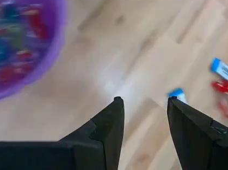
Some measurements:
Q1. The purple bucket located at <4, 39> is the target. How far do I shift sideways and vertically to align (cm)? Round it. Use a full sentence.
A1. Aiming the tool tip at the purple bucket located at <4, 39> without moving forward requires 20cm to the left and 2cm up.

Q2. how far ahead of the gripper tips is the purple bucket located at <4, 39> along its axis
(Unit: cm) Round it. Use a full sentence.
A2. The purple bucket located at <4, 39> lies ahead of the gripper tips, along the gripper axis, by 16cm.

